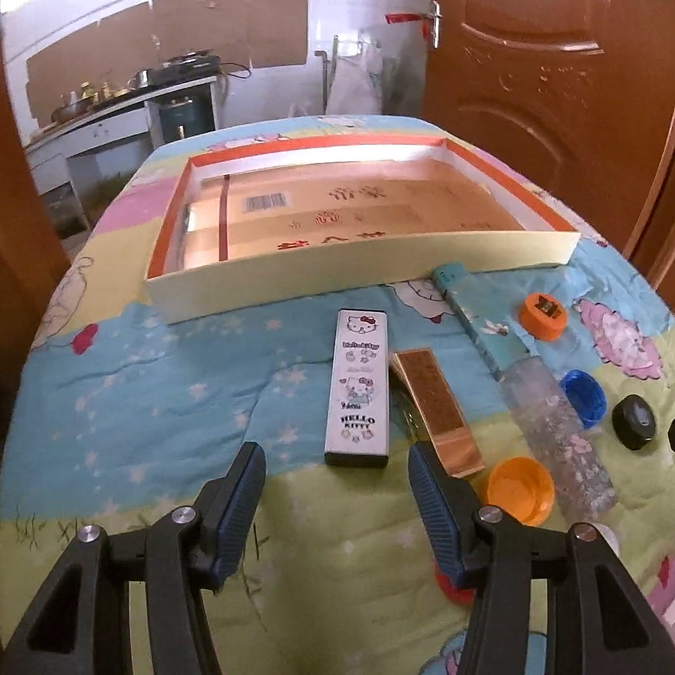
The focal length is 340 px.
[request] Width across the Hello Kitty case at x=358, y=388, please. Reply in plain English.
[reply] Approximately 24mm.
